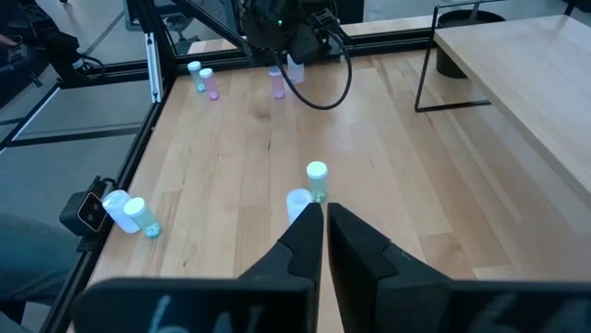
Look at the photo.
[request] distance from the pale-green-capped bottle at [317, 178] to the point at [474, 123]? [m] Round it.
[reply] ~0.32m.
[request] Would you say the pale-green-capped bottle at [317, 178] sits under 0.3m away from the camera?
[reply] No.
[request] How far away from the viewer does the point at [203, 231] sit? [m] Round it.
[reply] ~0.42m.
[request] Work out how far the point at [290, 255] is from the camera's viewpoint. [m] Round it.
[reply] ~0.07m.
